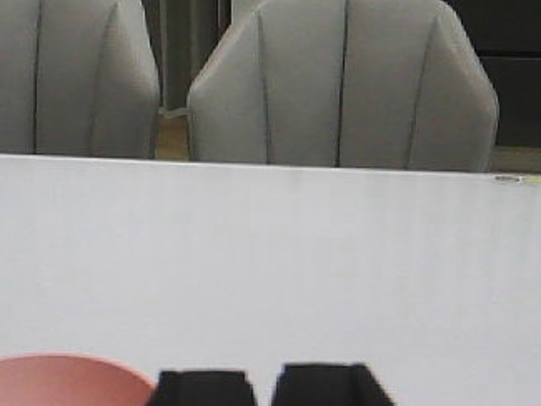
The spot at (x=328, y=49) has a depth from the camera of 134.5 cm.
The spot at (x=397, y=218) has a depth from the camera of 77.8 cm.
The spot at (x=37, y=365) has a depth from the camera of 41.5 cm.
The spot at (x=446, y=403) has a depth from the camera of 49.2 cm.
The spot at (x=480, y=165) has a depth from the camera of 122.7 cm.
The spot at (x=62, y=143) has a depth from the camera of 141.2 cm.
